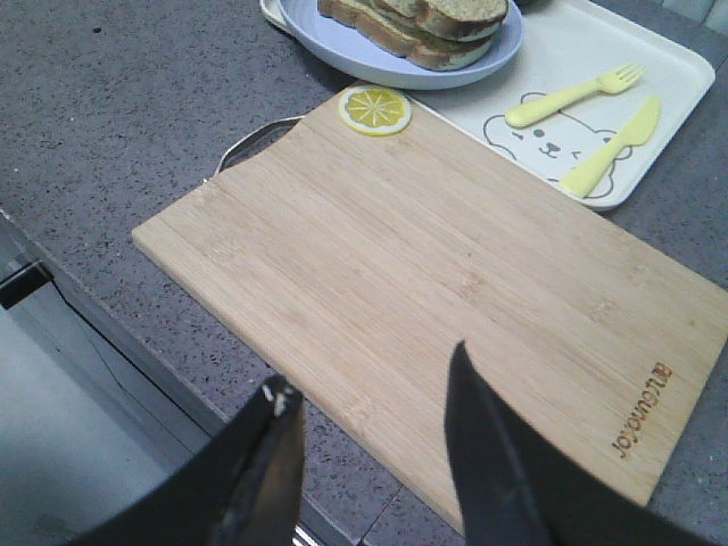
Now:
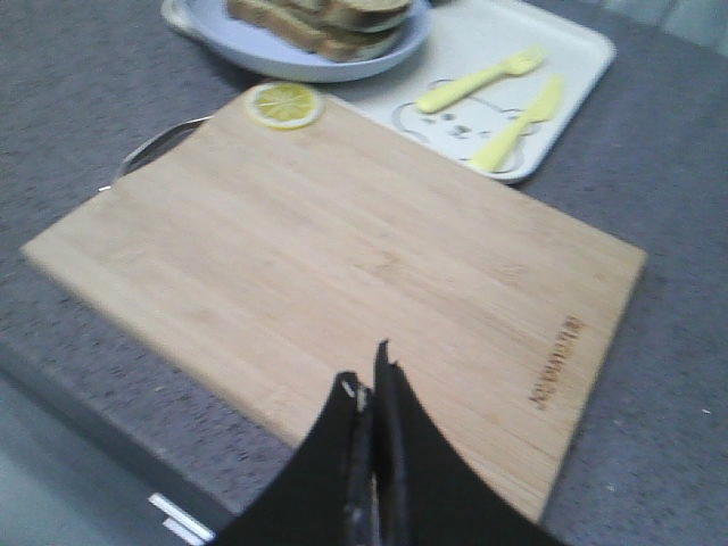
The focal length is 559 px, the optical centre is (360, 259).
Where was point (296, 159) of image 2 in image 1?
[386, 167]
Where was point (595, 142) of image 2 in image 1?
[689, 173]
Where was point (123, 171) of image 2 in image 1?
[221, 165]
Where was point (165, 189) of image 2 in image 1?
[260, 187]
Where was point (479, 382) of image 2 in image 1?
[560, 417]
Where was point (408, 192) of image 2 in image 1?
[497, 211]
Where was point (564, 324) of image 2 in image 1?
[652, 370]
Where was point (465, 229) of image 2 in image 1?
[553, 255]
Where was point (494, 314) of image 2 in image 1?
[578, 347]
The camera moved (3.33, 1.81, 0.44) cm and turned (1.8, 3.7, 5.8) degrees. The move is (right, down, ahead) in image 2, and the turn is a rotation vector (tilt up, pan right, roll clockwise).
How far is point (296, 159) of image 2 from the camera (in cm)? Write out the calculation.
Same point in image 1: (386, 167)
Lens distortion: small
Without the rotation = (386, 167) rotated by (-1.8, -3.7, -5.8) degrees = (341, 185)
Disparity in x = 341 − 296 = 45 px
Pixels from centre = 341 − 360 = -19 px
Depth = (focal length × move right − pixels from centre × move ahead) ÷ disparity = (559 × 3.33 − (-19) × 0.44) ÷ 45 = (1861.47 − (-8.36)) ÷ 45 = 1869.83 ÷ 45 = 41.6 cm
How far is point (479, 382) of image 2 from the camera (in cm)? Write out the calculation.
Same point in image 1: (560, 417)
Lens distortion: small
Without the rotation = (560, 417) rotated by (-1.8, -3.7, -5.8) degrees = (537, 413)
Disparity in x = 537 − 479 = 58 px
Pixels from centre = 537 − 360 = 177 px
Depth = (focal length × move right − pixels from centre × move ahead) ÷ disparity = (559 × 3.33 − 177 × 0.44) ÷ 58 = (1861.47 − 77.88) ÷ 58 = 1783.59 ÷ 58 = 30.8 cm
